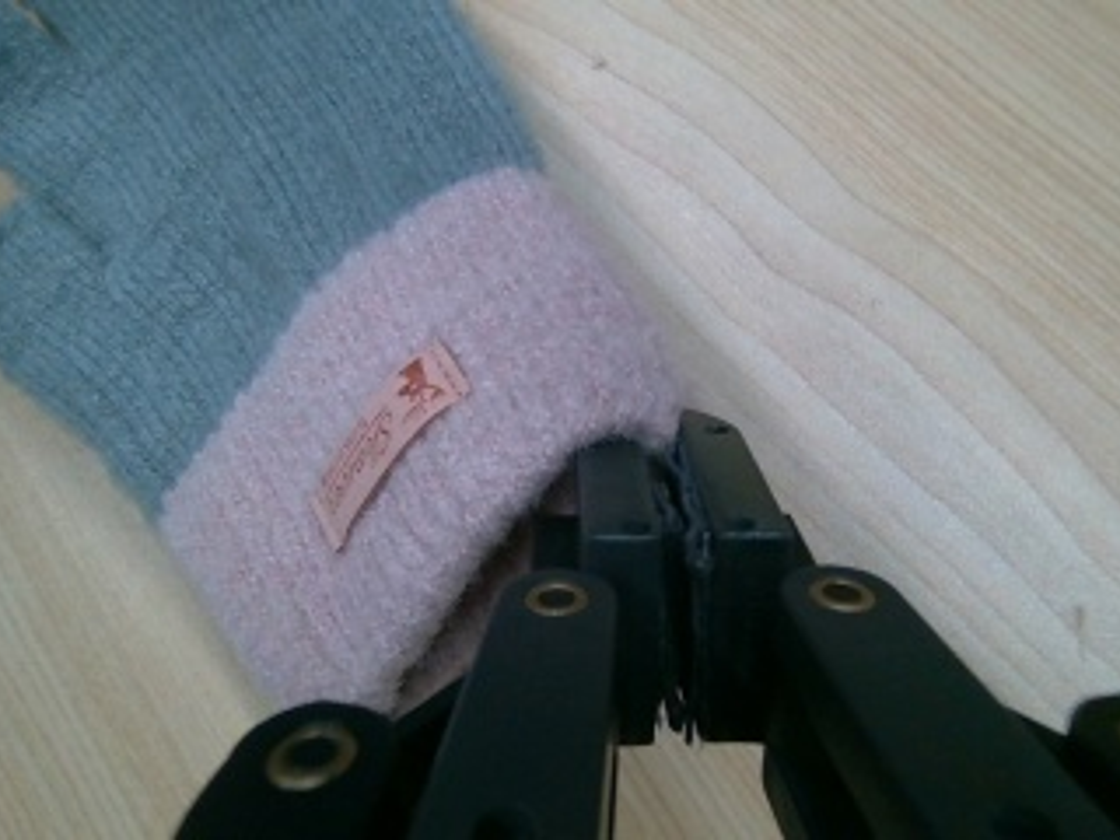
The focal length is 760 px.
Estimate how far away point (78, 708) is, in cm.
15.7
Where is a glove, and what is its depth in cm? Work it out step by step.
Pixel: (285, 236)
Edges: (75, 428), (489, 72)
Size in the image = √((489 - 75)² + (428 - 72)²) = 546 px
True size ≈ 12.3 cm
Distance = focal length × true size / size in the image = 760 × 12.3 / 546 = 17.1 cm
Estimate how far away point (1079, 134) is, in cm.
17.9
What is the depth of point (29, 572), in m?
0.17
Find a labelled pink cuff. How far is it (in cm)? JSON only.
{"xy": [337, 610], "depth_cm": 11.8}
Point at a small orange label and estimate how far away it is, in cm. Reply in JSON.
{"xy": [425, 390], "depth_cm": 11.8}
